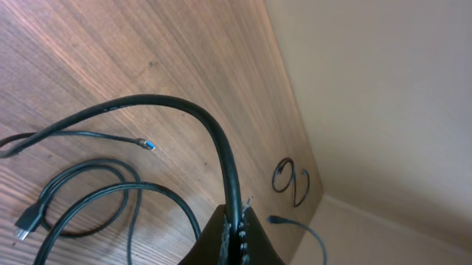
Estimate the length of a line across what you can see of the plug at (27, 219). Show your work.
Real size ≈ 2.2 cm
Edges: (22, 215), (37, 226)
Apparent size = √((37 − 22)² + (226 − 215)²) = 19 px
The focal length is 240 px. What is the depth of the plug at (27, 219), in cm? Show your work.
Depth = focal length × real size / apparent size = 240 × 2.2 / 19 = 27.8 cm
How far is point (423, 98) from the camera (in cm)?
48.2
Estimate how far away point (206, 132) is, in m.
0.472
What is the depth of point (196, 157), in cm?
46.6
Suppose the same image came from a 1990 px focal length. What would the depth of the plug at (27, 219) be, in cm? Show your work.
Depth = focal length × real size / apparent size = 1990 × 2.2 / 19 = 230.4 cm
